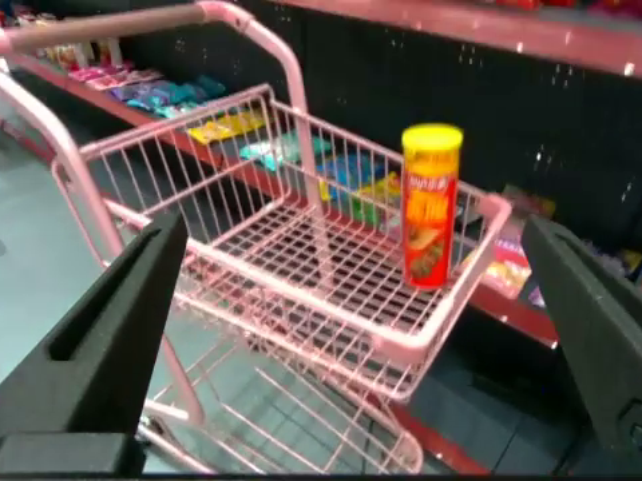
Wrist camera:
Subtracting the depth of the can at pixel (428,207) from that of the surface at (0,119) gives 173.4 cm.
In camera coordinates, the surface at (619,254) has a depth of 79.8 cm.
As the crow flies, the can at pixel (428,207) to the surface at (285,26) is 86.2 cm.
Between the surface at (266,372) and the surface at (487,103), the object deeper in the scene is the surface at (266,372).
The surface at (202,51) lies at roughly 140.7 cm from the camera.
